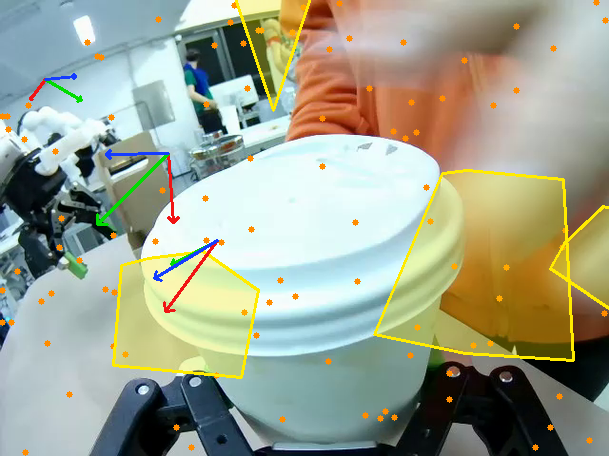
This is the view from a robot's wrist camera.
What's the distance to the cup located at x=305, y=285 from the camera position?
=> Around 6.3 cm
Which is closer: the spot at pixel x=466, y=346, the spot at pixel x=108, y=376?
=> The spot at pixel x=466, y=346
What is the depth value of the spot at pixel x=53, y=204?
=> Around 37.4 cm
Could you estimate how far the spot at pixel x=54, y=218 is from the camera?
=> Around 36.8 cm
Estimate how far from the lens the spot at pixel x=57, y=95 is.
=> Around 446.5 cm
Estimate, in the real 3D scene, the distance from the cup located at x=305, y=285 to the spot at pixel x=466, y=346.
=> Around 25.9 cm
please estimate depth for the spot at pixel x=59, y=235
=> Around 37.1 cm
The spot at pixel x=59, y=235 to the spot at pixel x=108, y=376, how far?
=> Around 19.1 cm
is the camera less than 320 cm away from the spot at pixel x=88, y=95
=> No
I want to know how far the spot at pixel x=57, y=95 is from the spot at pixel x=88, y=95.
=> Around 57.9 cm
